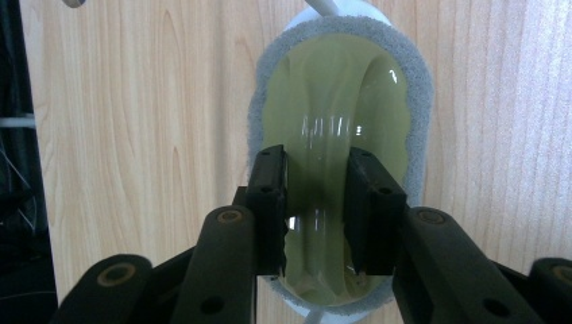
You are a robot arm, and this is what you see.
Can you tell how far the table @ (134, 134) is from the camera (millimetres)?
238 mm

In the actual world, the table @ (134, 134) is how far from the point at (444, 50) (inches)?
8.9 in

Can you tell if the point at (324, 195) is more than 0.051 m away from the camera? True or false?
true

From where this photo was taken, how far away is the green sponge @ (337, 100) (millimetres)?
94 mm

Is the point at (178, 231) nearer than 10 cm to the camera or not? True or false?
false

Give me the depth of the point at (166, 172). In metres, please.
0.230 m

